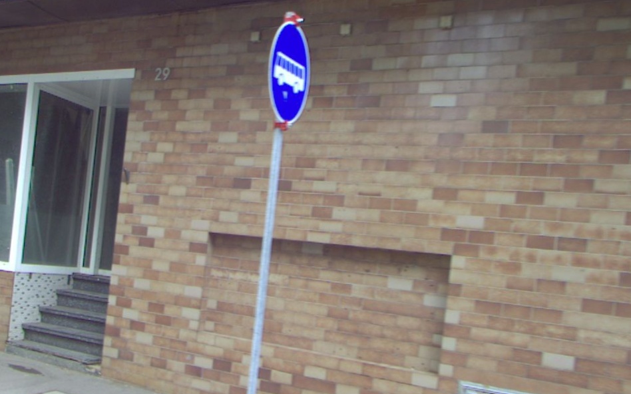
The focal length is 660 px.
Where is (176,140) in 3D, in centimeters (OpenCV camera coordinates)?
(-136, -54, 640)

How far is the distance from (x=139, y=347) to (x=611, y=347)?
4024mm

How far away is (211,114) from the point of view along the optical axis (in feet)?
20.6

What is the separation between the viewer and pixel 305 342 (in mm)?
5750

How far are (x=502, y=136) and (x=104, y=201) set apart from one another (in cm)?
493

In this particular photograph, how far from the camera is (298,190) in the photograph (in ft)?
19.2

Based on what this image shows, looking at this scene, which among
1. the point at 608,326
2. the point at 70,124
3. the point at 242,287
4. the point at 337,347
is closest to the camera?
the point at 608,326

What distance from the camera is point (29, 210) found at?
23.7 feet

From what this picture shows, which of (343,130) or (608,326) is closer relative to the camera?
(608,326)

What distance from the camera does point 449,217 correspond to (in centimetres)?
535

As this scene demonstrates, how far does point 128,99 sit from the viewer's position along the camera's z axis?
7.68m

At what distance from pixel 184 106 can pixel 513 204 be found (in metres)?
3.10

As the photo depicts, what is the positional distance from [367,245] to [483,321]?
1.07 meters

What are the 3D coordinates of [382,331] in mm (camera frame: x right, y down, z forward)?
(547, 1085, 5559)

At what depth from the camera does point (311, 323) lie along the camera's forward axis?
577 cm

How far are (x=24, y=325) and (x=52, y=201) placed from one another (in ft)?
4.88

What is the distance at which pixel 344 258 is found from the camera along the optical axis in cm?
576

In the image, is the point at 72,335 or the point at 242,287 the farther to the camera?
the point at 72,335

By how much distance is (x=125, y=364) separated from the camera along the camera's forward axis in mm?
6257

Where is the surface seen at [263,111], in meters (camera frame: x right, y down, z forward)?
(-0.48, -0.74, 6.08)

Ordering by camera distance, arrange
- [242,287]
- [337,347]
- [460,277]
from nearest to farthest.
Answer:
[460,277] < [337,347] < [242,287]

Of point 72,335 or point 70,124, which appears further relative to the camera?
point 70,124

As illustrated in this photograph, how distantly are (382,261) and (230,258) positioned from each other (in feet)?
4.73
